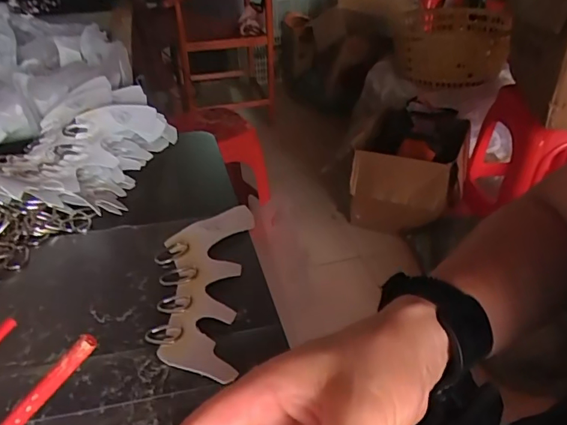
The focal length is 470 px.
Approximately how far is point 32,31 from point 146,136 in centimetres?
51.3

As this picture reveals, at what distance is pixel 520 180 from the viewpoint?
4.970 ft

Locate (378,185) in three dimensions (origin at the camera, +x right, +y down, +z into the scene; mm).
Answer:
(310, -90, 1539)

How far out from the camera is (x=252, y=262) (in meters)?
0.435

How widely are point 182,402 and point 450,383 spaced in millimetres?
176

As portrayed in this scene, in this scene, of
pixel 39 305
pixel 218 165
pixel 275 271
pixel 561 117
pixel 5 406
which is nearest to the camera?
pixel 5 406

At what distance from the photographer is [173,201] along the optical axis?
0.605 metres

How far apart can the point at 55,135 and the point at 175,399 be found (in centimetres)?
35.7

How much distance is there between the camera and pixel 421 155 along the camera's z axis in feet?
5.205

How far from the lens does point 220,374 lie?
0.321 meters

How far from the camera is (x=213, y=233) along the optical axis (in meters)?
0.461

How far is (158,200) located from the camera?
585mm

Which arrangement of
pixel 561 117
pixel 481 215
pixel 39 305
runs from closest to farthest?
pixel 39 305, pixel 561 117, pixel 481 215

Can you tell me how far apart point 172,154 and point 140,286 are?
269mm

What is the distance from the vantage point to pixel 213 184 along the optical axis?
2.121 feet

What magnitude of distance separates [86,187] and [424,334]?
1.346ft

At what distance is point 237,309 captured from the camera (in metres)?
0.380

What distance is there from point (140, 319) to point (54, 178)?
0.647 feet

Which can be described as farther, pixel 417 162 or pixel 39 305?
pixel 417 162

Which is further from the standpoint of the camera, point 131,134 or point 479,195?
point 479,195

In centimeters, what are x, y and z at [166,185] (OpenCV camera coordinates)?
(-15.1, -3.5, 60.9)

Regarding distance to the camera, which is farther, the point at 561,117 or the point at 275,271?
the point at 275,271

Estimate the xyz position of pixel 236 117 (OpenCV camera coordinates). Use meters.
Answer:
(-0.149, -0.304, 1.509)
